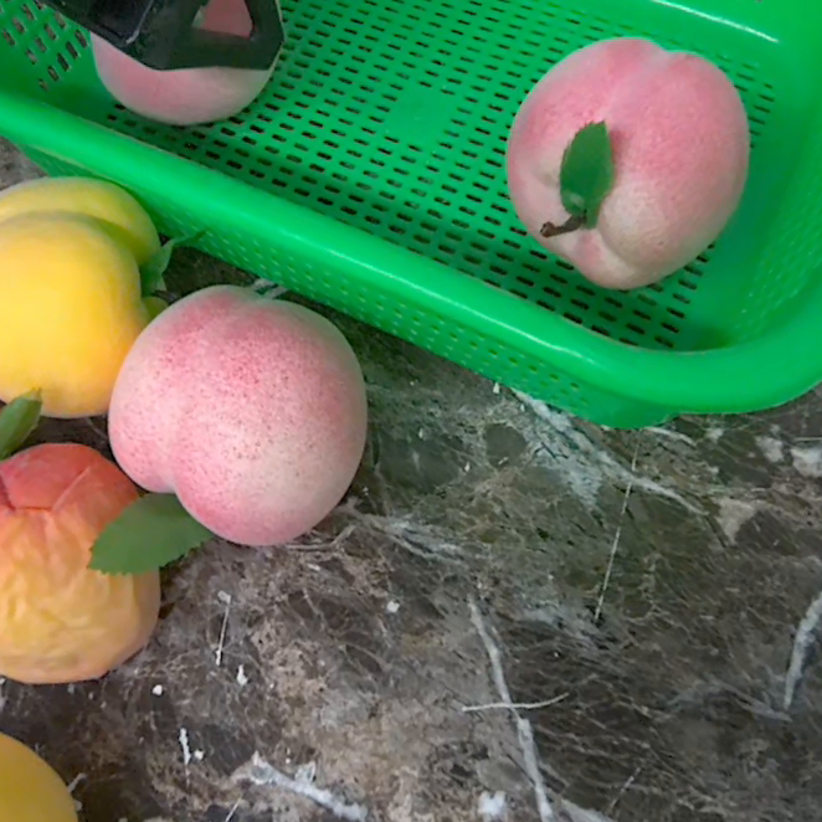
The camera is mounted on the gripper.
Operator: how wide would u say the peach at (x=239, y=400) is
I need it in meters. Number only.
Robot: 0.078
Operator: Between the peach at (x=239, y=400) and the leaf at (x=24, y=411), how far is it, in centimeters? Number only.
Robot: 7.6
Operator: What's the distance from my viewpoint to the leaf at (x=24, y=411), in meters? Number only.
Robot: 0.267
